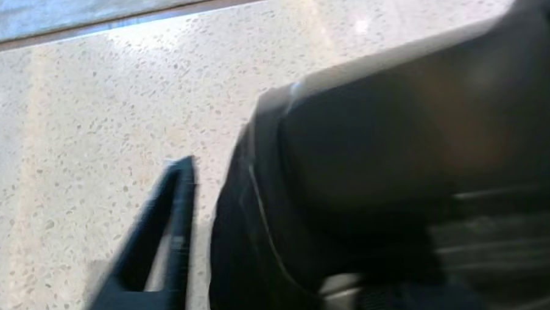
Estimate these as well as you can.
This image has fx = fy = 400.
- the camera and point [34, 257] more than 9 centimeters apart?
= Yes.
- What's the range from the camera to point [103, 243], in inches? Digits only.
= 9
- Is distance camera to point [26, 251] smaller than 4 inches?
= No.
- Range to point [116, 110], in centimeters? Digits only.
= 28
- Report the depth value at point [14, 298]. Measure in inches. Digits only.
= 8
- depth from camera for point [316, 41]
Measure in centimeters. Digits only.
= 31
